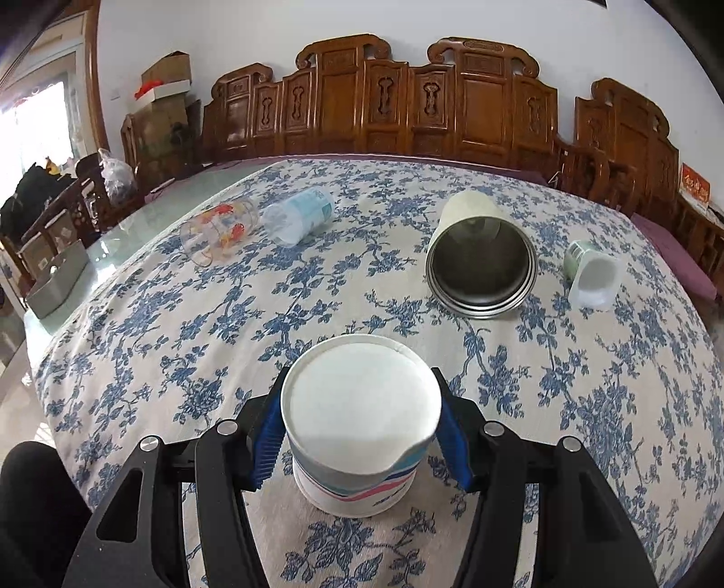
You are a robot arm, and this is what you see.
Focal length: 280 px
Question: Checking: how far is pixel 341,460 from my camera right now? Roughly is fine.
Answer: 0.07 m

Question: camera distance: pixel 407,169 less than pixel 439,239? Return a boolean.
Answer: false

Question: For this image, is pixel 366,486 less than 0.2 m away from the camera? Return a boolean.
Answer: true

Question: What's the distance to pixel 337,105 from the camera position? Roughly is fine.
Answer: 1.15 m

Question: Given 2 m, is pixel 153,194 nearer the camera than that? Return a boolean.
Answer: true

Question: Given 0.5 m, is pixel 410,109 nearer the camera than that? Return a boolean.
Answer: false

